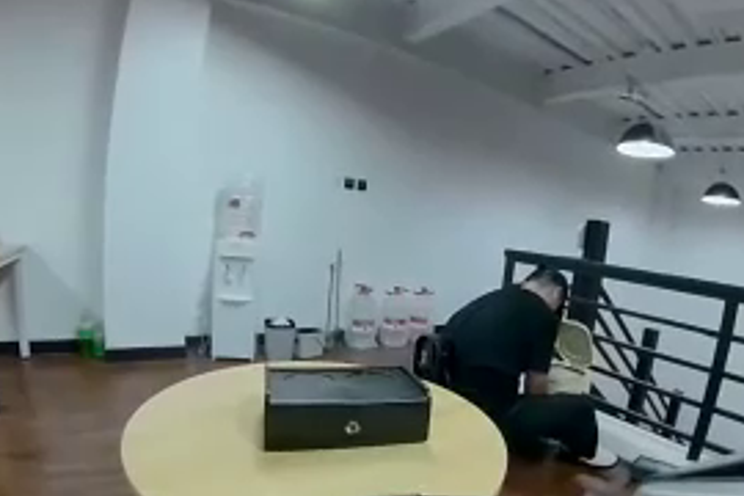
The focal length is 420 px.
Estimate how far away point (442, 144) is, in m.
3.73
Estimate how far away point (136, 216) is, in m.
2.34
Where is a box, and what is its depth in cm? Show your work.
Position in the image: (343, 406)
Endpoints: (265, 407), (428, 407)
Size in pixels = 428 - 265 = 163 px
Physical size ≈ 22.9 cm
Distance from the camera = focal length · physical size / size in pixels = 420 · 22.9 / 163 = 59.0 cm
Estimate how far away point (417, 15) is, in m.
3.05
